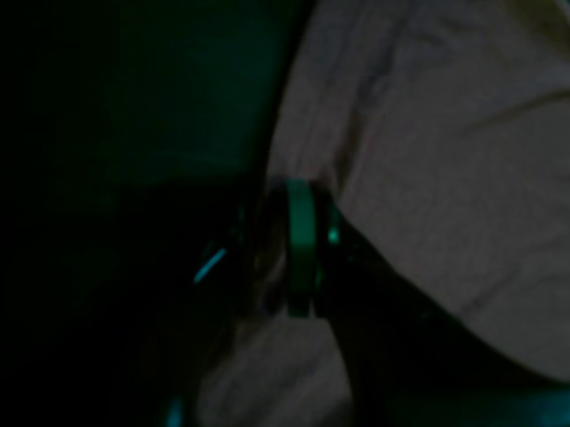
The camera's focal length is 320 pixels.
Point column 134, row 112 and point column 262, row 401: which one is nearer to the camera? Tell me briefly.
Closer: point column 134, row 112

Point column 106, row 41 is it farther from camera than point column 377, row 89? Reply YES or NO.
NO

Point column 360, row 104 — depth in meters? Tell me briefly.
Around 0.124 m.

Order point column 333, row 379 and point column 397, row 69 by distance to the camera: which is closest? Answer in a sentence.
The closer one is point column 397, row 69.

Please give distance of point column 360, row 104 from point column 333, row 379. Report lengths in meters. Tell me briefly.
Best guess: 0.125 m.

